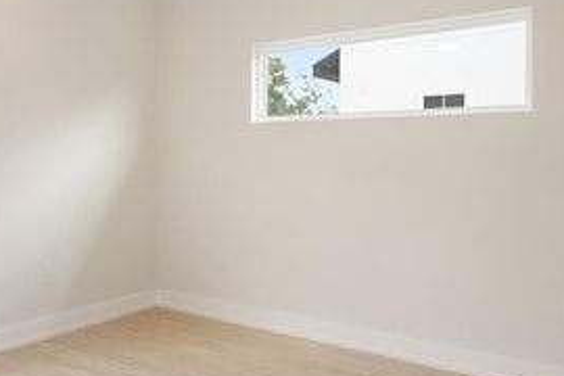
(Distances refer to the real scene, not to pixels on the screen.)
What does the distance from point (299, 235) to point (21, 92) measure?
7.12ft

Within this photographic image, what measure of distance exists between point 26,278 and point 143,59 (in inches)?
79.8

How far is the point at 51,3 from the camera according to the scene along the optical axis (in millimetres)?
3911

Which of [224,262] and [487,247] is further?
[224,262]

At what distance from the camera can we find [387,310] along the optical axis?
421 cm

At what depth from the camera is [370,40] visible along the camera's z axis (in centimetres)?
422

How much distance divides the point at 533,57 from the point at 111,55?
2798 millimetres

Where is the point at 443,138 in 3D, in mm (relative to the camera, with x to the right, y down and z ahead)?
(924, -321, 3977)

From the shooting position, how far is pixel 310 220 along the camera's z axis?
4.44 metres

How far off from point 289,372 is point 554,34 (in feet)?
7.82

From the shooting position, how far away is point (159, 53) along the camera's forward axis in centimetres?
499

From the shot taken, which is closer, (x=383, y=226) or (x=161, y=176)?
(x=383, y=226)

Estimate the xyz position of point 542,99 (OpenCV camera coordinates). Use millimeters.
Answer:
(1364, -515, 3712)

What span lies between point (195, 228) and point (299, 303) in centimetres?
101

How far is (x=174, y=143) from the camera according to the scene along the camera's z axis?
4992 mm

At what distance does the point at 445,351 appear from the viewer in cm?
405

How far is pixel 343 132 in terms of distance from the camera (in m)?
4.28

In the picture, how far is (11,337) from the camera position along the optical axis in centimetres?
377

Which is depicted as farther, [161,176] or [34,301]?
[161,176]

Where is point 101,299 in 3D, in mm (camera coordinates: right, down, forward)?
(-1389, 851, 4558)

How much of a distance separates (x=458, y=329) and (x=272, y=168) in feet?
5.01
